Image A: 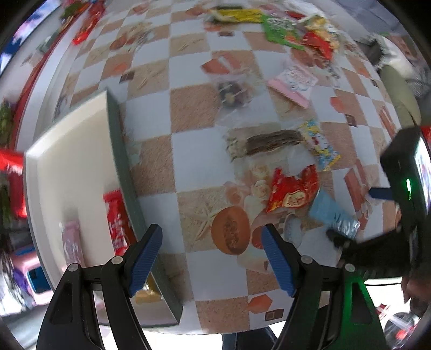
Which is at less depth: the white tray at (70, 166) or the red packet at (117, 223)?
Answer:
The red packet
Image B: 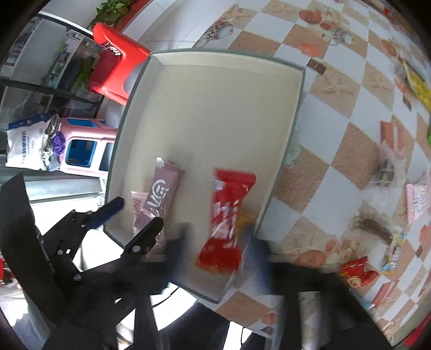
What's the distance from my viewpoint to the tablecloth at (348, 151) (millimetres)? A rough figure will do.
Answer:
145 mm
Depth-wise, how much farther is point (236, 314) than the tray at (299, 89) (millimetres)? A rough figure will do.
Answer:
63 mm
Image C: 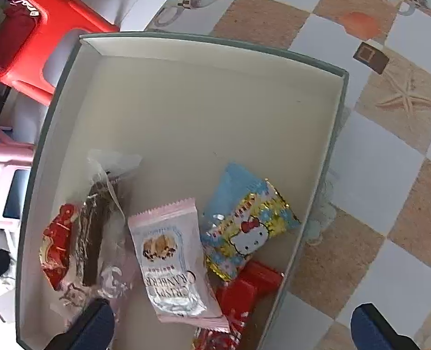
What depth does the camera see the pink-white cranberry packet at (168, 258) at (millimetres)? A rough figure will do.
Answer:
155 mm
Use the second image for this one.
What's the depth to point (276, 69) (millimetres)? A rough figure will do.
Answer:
145 mm
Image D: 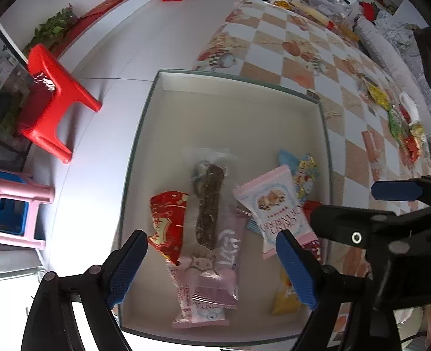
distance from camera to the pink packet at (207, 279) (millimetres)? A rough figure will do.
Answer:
134 mm
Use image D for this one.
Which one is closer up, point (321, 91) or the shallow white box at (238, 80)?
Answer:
The shallow white box at (238, 80)
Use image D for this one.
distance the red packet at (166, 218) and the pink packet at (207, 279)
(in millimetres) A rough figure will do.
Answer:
63 mm
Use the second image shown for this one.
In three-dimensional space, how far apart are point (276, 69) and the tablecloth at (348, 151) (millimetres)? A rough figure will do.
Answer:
122 mm
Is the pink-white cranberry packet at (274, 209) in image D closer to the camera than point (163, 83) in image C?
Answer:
Yes
